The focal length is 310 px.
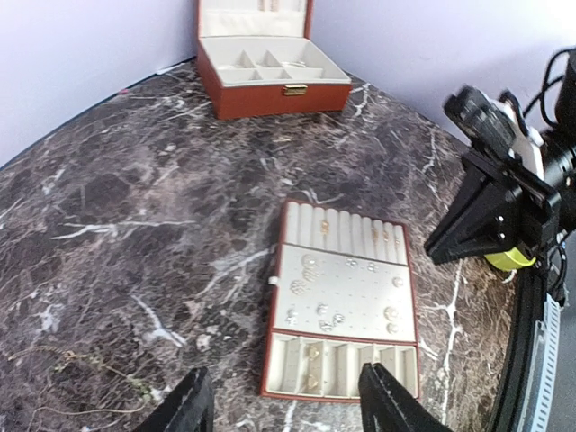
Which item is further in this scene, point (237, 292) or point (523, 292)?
point (523, 292)

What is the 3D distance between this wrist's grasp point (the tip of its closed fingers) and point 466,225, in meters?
0.183

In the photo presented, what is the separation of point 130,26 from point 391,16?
54.0cm

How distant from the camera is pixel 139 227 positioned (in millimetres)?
315

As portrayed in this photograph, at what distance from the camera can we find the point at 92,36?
354mm

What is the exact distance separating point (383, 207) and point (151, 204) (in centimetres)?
29.8

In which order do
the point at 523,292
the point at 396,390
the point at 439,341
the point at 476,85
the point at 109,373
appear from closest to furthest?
the point at 396,390 → the point at 109,373 → the point at 439,341 → the point at 523,292 → the point at 476,85

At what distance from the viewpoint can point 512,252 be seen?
0.347 metres

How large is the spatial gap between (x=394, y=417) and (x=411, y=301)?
27.1cm

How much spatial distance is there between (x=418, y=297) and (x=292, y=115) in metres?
0.335

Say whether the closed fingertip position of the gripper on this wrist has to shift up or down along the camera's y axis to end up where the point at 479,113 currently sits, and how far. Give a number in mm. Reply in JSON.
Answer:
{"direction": "up", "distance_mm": 116}

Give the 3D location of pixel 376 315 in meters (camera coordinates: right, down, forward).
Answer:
(0.096, 0.098, 0.288)

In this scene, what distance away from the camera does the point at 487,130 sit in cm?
15.5

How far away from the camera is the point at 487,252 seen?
8.48 inches

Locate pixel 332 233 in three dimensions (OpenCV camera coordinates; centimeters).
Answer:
(5.7, 1.8, 33.6)

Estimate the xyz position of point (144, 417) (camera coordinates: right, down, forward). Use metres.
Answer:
(-0.117, 0.171, 0.209)

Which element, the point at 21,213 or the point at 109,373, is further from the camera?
the point at 21,213

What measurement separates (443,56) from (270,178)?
507 mm

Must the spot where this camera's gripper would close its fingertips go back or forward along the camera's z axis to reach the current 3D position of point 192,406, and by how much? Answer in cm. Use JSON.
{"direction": "back", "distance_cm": 2.4}

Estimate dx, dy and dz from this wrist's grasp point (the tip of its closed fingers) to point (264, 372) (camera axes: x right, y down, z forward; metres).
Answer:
(-0.016, 0.076, 0.145)

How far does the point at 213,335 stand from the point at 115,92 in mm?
448

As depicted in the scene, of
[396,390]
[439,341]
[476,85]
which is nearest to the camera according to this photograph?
[396,390]

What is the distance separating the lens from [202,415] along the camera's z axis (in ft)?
0.216

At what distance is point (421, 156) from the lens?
0.503 meters

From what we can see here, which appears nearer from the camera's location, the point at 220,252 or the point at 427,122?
the point at 220,252

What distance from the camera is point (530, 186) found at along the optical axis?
0.571 ft

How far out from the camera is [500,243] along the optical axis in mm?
208
